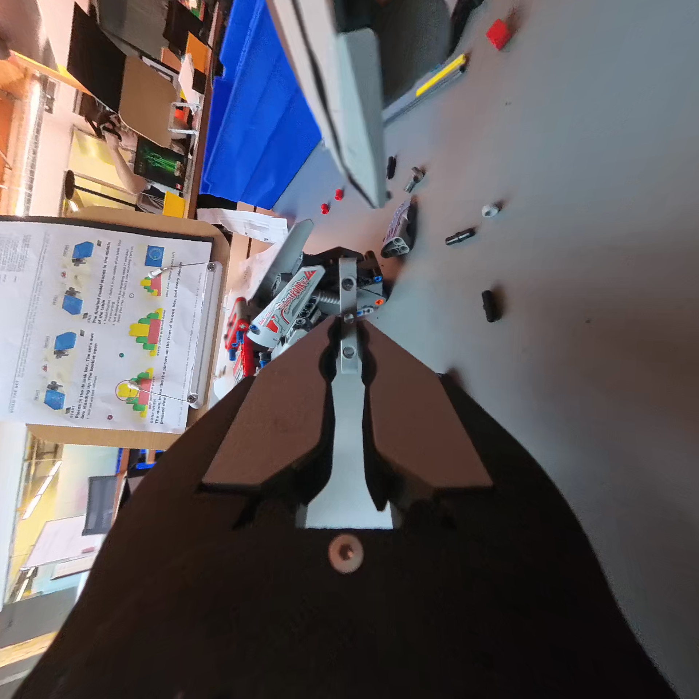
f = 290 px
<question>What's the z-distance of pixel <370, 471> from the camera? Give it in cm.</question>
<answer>7.5 cm</answer>
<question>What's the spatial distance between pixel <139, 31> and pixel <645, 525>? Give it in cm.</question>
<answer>682.0 cm</answer>
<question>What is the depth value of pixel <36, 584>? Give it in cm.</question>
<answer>481.6 cm</answer>
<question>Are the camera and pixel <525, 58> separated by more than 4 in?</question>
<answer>yep</answer>
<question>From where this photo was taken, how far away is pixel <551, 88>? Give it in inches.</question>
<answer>5.6 in</answer>
